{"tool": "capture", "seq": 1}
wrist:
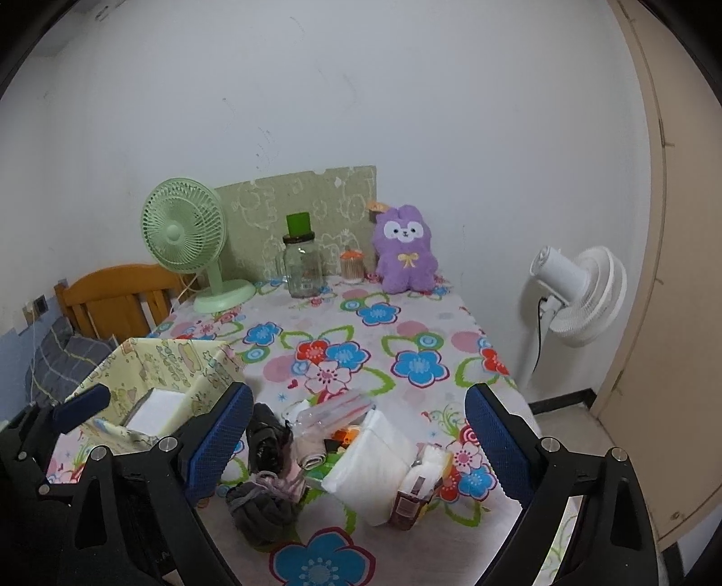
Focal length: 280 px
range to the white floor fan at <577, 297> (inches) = 21.6
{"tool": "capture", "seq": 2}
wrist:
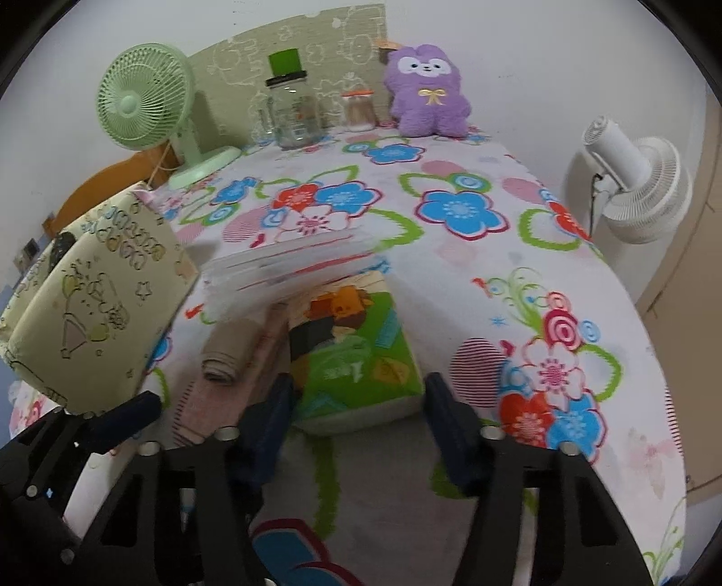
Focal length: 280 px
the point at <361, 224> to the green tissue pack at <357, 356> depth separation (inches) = 4.2
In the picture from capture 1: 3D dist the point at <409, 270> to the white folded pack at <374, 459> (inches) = 17.8
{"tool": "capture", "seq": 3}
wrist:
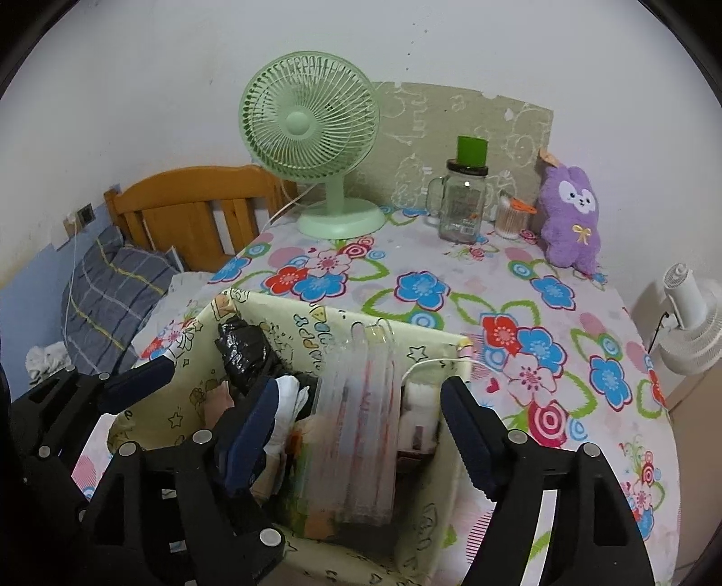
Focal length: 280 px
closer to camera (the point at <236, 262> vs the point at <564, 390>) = point at <564, 390>
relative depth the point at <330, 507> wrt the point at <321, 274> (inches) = -11.5
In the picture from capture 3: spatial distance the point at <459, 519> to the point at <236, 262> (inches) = 18.4
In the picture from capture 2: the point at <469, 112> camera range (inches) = 14.3
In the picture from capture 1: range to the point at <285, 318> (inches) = 21.5
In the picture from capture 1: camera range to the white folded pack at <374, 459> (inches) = 7.6
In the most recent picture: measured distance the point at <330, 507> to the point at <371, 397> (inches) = 2.4
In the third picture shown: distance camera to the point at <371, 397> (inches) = 5.5
